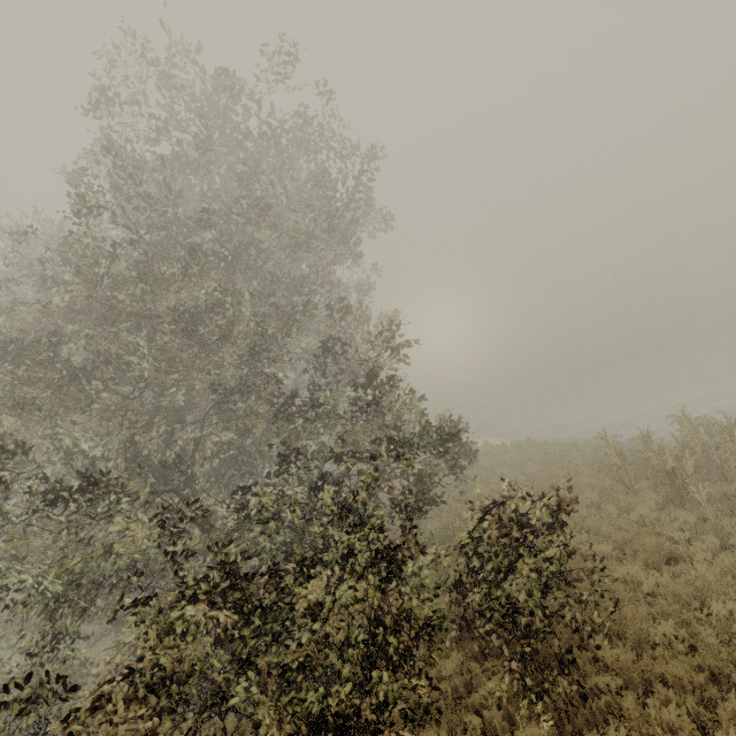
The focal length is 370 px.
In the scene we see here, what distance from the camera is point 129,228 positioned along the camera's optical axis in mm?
6906

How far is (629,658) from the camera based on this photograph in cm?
605

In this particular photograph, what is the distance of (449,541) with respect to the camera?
14.1 m

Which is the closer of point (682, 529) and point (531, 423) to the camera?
point (682, 529)

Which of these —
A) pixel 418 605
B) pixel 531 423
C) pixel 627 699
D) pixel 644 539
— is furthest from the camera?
pixel 531 423

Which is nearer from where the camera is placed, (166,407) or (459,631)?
(459,631)

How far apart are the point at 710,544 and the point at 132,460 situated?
12.9 metres

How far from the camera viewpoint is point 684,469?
431 inches

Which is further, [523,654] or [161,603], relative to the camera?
[161,603]

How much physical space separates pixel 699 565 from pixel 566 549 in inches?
117

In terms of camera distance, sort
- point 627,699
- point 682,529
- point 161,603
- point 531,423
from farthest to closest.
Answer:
point 531,423 → point 682,529 → point 161,603 → point 627,699

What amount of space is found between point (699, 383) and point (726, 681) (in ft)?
97.9

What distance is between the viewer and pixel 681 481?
431 inches

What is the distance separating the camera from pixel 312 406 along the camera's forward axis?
7555 millimetres

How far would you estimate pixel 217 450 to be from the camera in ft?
33.1

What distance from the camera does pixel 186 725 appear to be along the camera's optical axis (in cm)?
408

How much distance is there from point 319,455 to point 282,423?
1143 mm

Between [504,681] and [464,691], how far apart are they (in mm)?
1165

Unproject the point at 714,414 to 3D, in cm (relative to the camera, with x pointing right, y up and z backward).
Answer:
(1780, -239, -1889)

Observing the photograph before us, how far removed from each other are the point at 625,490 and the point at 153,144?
1779 centimetres
